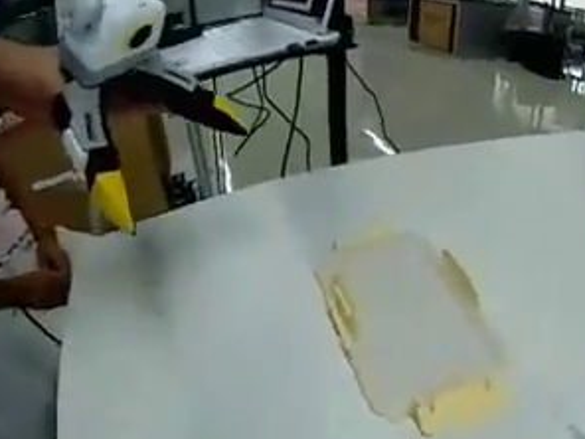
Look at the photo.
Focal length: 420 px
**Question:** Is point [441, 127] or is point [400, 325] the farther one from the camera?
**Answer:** point [441, 127]

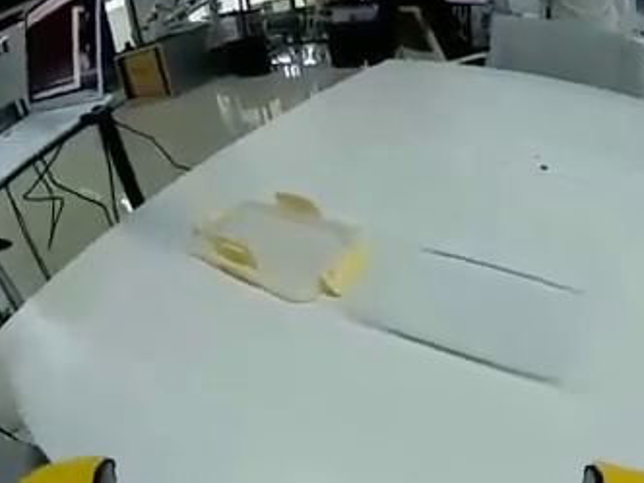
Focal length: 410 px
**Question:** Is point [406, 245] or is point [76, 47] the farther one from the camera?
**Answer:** point [76, 47]

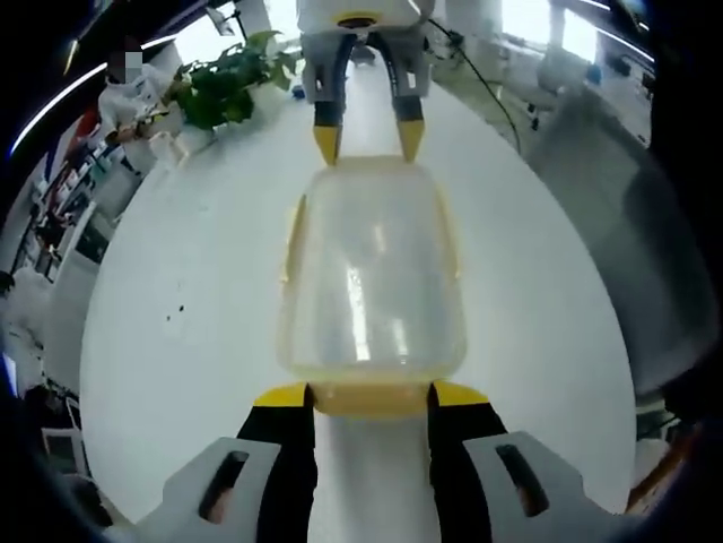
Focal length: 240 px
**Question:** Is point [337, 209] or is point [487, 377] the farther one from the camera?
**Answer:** point [337, 209]

